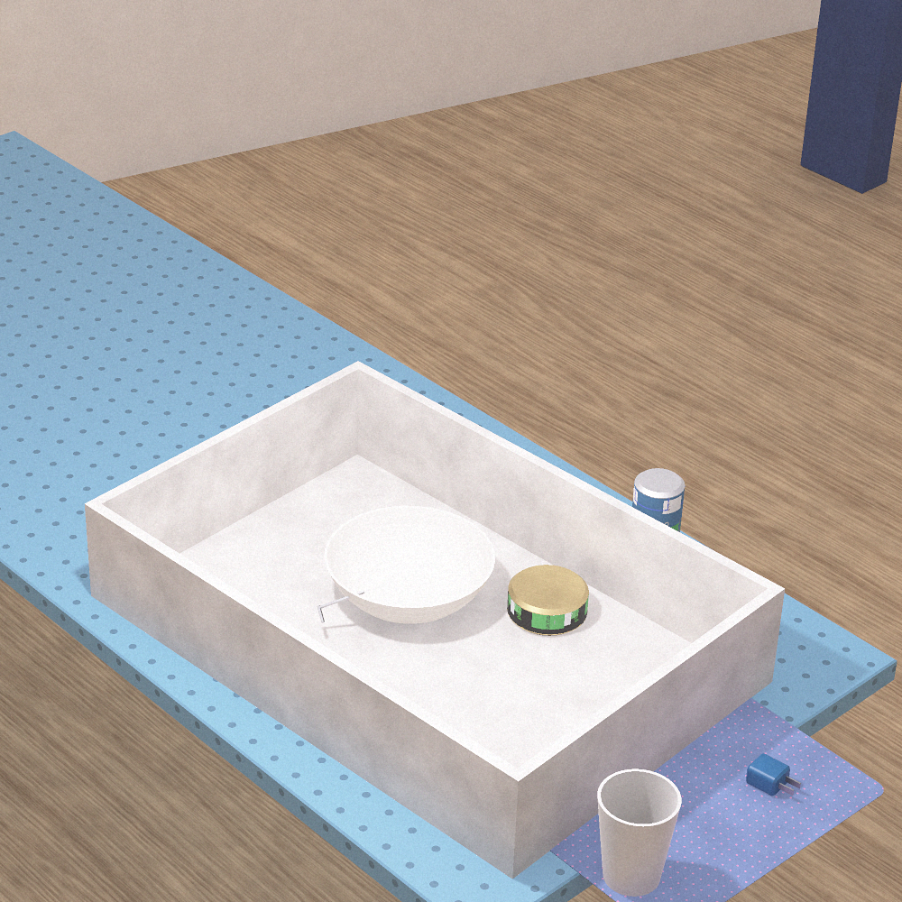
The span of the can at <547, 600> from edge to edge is 0.3 ft.
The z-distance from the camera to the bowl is 8.3 ft.
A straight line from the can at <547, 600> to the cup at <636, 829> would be 1.3 ft long.
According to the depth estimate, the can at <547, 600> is 8.0 ft from the camera.
